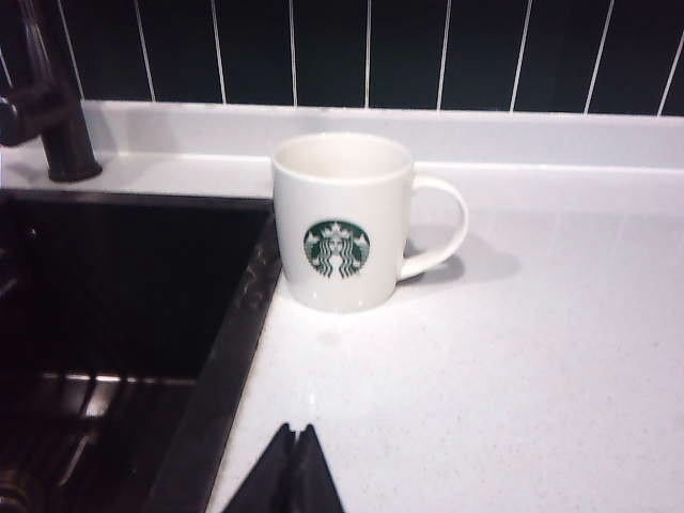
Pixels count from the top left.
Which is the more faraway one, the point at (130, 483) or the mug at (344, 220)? the point at (130, 483)
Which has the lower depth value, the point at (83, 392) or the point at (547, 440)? the point at (547, 440)
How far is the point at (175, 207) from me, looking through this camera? 42.7 cm
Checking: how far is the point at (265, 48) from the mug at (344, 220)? 31.2 cm
